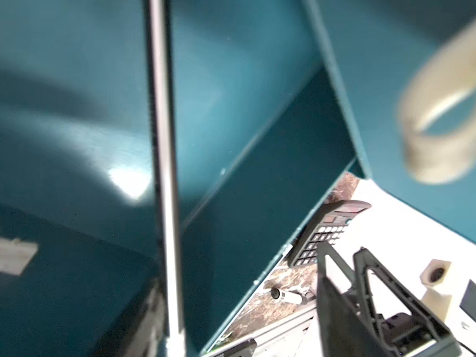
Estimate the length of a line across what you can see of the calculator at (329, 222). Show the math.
Actual size ≈ 14.2 cm
Edges: (287, 264), (352, 200)
Size in the image = √((352 − 287)² + (264 − 200)²) = 91 px
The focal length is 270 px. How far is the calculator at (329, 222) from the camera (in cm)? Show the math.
Depth = focal length × actual size / size in the image = 270 × 14.2 / 91 = 42.1 cm
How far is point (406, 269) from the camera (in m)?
0.532
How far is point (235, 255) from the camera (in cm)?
14.4
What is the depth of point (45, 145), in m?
0.113
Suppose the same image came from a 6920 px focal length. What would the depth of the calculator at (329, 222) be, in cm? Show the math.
Depth = focal length × actual size / size in the image = 6920 × 14.2 / 91 = 1079.8 cm
